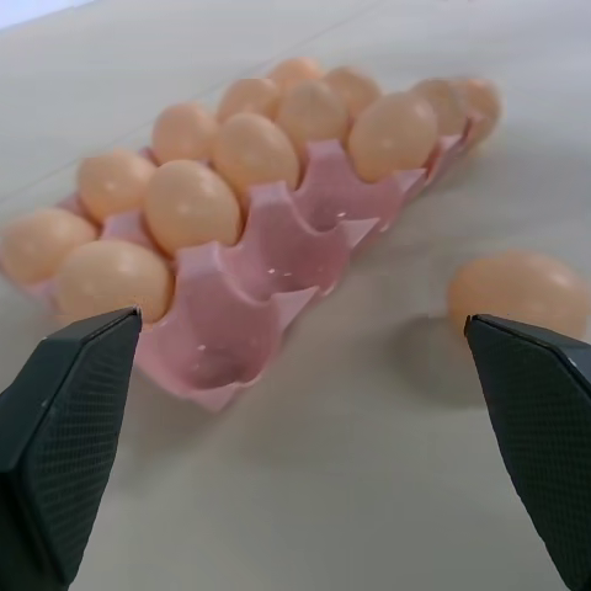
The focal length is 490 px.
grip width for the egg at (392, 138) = 4 centimeters
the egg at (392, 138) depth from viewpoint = 21 centimeters
